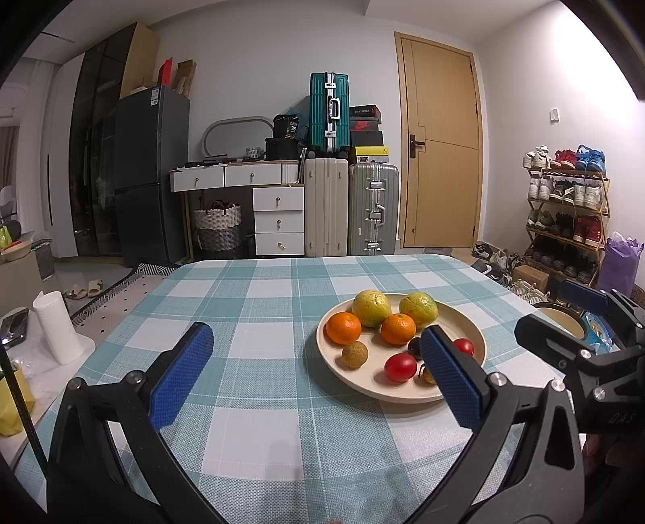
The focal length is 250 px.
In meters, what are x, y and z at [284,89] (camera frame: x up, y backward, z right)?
(1.576, -2.006, -0.309)

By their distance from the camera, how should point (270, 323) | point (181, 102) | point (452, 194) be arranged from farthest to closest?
1. point (452, 194)
2. point (181, 102)
3. point (270, 323)

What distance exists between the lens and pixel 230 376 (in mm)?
257

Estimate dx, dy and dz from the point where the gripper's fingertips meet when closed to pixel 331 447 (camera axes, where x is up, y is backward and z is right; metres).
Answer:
(-0.140, -0.041, 0.013)

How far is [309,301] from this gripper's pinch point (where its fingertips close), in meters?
0.32

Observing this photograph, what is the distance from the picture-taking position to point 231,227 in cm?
192.4

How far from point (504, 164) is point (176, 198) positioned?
11.029 feet

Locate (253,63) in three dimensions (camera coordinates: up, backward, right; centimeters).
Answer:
(191.8, -190.2, -63.7)

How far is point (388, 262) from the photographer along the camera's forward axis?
2.113 feet

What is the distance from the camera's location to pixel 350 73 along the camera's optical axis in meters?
2.01

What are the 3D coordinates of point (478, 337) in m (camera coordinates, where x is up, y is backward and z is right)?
(-0.114, -0.268, 0.218)

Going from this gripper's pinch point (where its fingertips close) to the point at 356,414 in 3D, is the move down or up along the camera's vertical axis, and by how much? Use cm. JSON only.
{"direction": "down", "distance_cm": 12.8}

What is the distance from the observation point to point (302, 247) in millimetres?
2021

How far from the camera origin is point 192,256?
6.705 feet

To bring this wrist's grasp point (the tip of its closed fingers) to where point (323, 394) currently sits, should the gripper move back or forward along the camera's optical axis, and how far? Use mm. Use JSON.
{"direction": "forward", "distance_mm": 108}

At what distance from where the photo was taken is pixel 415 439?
169mm

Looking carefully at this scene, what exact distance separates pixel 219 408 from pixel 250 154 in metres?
2.04

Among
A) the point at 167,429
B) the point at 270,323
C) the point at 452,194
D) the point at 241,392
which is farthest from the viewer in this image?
the point at 452,194

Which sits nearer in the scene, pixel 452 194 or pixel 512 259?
pixel 512 259

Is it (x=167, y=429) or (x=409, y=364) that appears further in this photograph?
(x=409, y=364)

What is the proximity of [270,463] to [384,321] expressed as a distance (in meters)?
0.23

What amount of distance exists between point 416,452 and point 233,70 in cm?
283.5

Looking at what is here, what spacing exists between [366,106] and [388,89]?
1.471ft

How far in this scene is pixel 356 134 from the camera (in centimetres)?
197.0

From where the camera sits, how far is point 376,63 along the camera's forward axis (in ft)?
6.52

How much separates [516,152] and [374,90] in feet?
5.46
